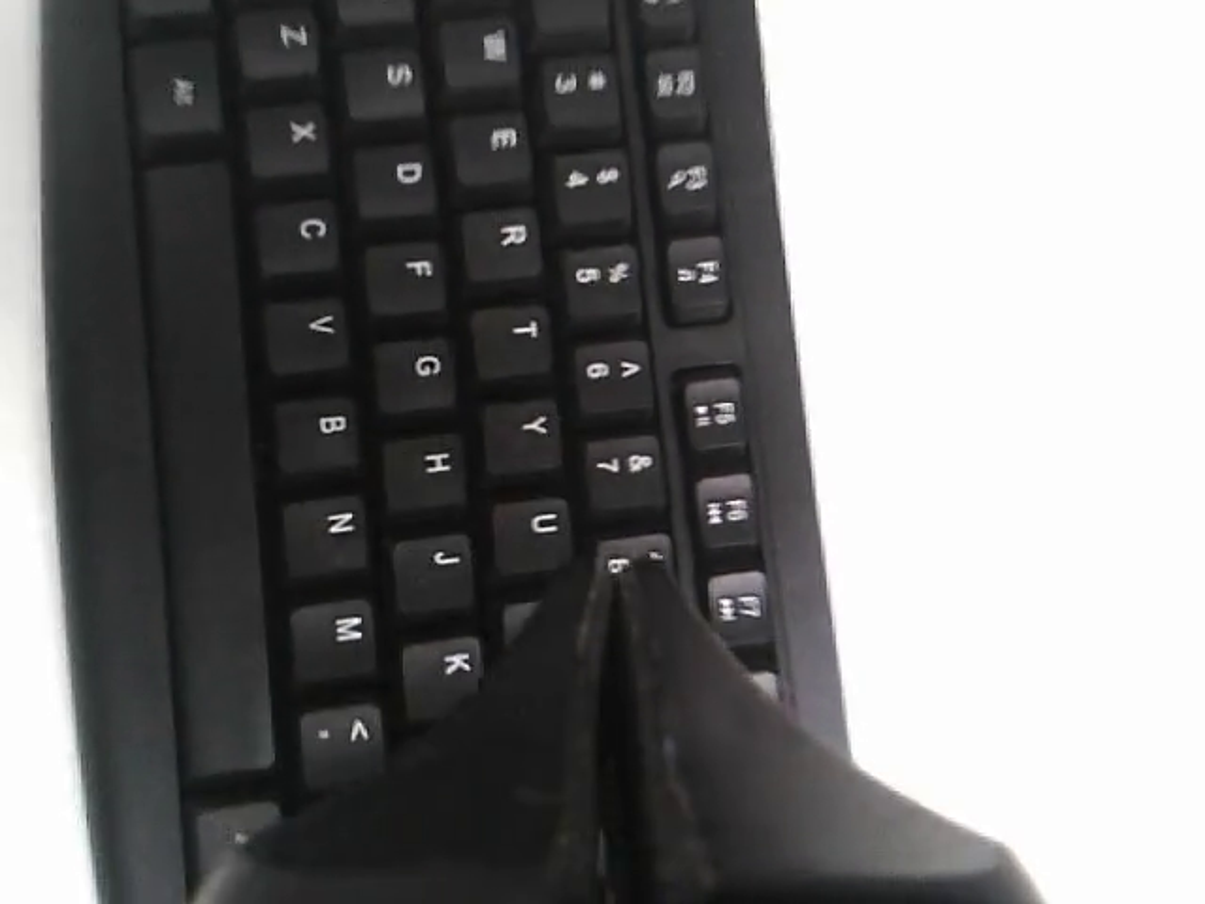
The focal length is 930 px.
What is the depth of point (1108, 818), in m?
0.206
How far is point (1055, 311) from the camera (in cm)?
21.1
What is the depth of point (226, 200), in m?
0.173
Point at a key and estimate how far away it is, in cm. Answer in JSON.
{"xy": [433, 569], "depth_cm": 17.0}
